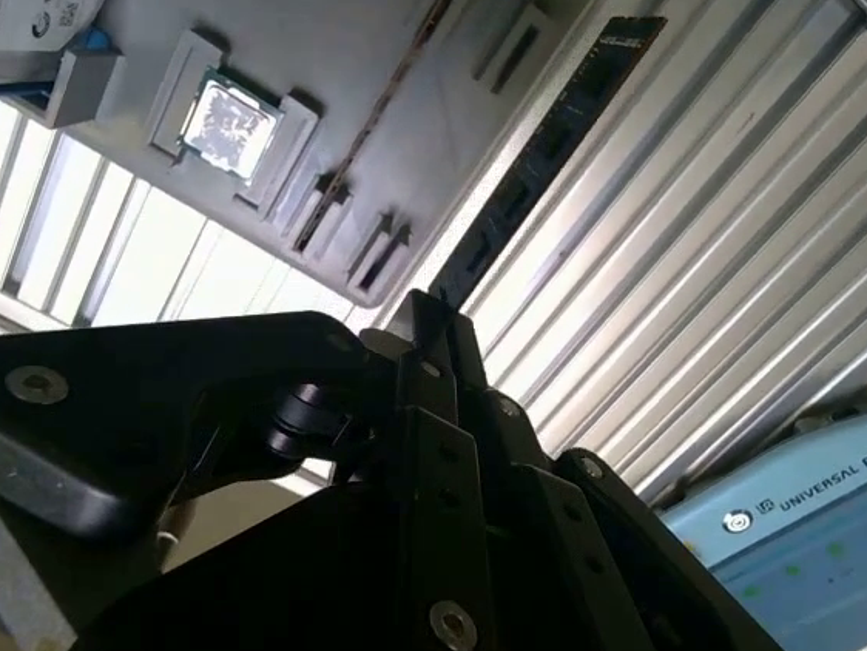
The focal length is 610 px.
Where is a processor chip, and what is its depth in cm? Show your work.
Pixel: (232, 125)
Edge pixels: (193, 108), (267, 147)
Size in the image = √((267 - 193)² + (147 - 108)²) = 84 px
Physical size ≈ 3.5 cm
Distance from the camera = focal length × physical size / size in the image = 610 × 3.5 / 84 = 25.4 cm
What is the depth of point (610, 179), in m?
0.30
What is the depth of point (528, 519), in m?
0.09
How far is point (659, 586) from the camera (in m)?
0.09
